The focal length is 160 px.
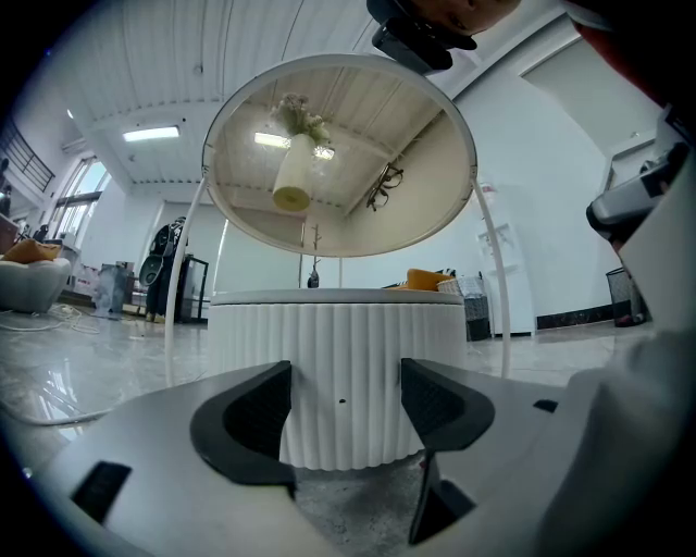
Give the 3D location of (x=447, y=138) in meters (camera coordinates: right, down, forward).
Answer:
(0.144, -0.207, 0.175)

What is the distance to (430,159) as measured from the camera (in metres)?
0.224

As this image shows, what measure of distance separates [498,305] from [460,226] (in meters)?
0.897

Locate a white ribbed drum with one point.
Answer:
(343, 375)

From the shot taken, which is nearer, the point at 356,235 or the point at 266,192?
the point at 266,192

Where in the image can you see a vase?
(291, 169)

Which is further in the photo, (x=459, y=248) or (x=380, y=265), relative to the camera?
(x=380, y=265)

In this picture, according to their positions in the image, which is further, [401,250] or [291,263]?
[291,263]

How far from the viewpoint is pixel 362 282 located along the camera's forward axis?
300.4cm

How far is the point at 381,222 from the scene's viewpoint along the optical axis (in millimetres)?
416

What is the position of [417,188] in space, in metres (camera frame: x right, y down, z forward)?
(0.138, -0.184, 0.295)

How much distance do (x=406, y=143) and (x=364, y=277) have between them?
2.764m

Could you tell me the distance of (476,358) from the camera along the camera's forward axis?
1.697 feet

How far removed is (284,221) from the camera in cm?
39.4

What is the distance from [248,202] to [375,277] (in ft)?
8.013

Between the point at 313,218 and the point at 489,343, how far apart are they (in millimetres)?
1088

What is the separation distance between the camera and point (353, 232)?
0.465 m

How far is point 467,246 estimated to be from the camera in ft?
4.453

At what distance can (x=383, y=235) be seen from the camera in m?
0.473
